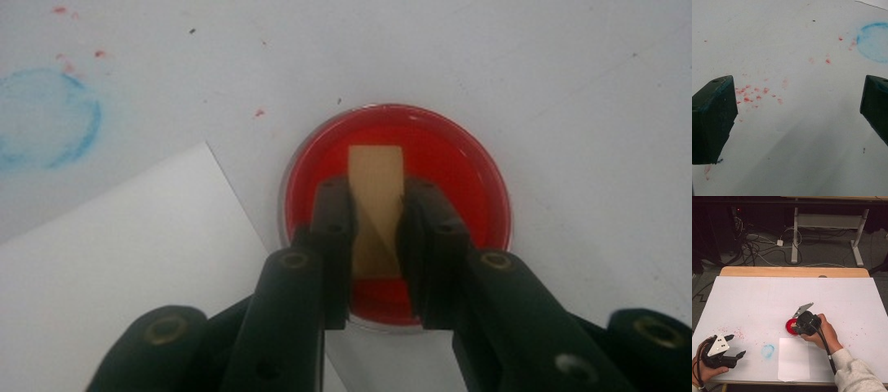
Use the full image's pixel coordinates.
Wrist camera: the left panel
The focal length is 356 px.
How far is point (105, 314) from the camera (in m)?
0.117
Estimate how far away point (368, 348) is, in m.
0.118
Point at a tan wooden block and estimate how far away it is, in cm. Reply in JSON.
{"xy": [376, 210], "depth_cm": 9.5}
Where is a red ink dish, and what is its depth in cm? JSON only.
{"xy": [462, 193], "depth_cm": 12.4}
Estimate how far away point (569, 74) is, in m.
0.157
